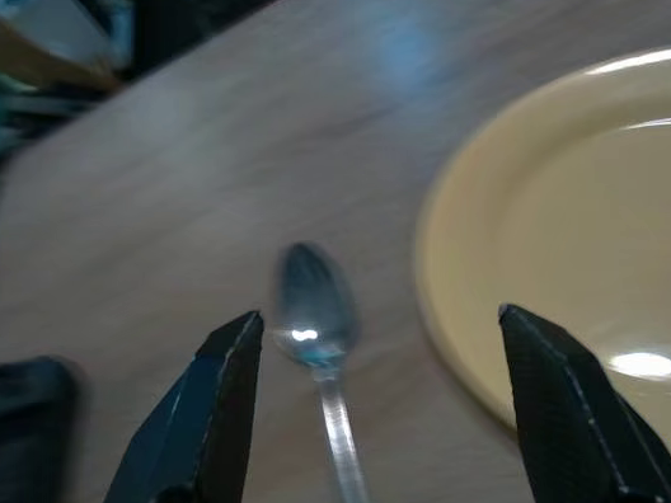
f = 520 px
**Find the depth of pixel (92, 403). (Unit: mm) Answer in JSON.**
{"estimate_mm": 306}

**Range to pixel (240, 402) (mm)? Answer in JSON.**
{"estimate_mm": 89}

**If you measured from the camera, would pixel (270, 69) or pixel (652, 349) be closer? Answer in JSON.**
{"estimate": "pixel (652, 349)"}

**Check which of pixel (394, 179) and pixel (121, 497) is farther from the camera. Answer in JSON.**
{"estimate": "pixel (394, 179)"}

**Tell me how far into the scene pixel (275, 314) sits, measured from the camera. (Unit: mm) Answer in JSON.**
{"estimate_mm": 275}

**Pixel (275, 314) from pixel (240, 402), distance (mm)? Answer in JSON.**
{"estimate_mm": 186}

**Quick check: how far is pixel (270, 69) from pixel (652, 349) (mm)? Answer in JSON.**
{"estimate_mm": 401}

